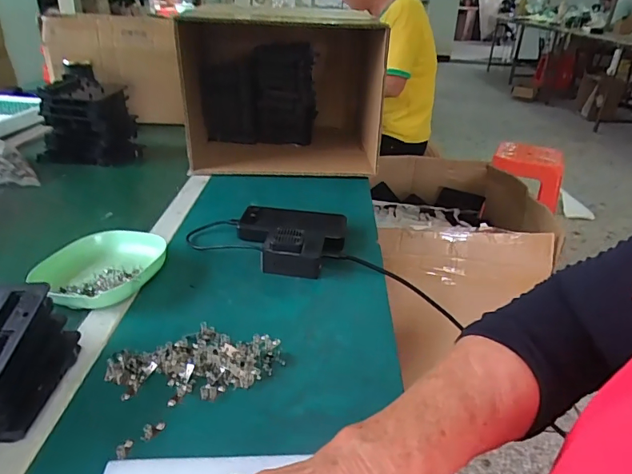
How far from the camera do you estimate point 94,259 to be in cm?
57.9

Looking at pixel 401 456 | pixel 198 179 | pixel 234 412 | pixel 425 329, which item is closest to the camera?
pixel 401 456

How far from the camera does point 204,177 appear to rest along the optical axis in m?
0.826

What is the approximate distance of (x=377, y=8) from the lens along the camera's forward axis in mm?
1562

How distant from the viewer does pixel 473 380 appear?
0.271 meters

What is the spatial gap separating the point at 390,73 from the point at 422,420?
1286 millimetres

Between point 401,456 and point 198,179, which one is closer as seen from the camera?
point 401,456

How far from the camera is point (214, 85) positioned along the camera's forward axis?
2.913 ft

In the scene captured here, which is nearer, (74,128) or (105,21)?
(74,128)

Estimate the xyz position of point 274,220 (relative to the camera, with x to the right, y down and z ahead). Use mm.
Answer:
(-62, -25, 662)

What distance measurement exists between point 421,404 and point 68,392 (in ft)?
1.070

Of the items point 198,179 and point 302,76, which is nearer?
point 198,179

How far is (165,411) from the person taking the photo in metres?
0.397

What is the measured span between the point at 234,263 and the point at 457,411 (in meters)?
0.389

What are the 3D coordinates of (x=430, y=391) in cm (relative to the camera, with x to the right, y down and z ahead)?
(6.7, 9.1, 26.8)

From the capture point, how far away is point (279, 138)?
0.990 meters

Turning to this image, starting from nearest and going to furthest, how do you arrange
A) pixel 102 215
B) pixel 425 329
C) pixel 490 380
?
pixel 490 380 → pixel 102 215 → pixel 425 329

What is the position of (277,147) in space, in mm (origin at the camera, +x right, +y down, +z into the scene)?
(-85, -196, 989)

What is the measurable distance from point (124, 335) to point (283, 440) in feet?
0.674

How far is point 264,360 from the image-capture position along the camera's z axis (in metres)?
0.450

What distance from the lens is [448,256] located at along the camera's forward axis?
0.981 m

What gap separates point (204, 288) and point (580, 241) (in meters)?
2.267

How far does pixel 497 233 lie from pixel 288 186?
1.495 feet
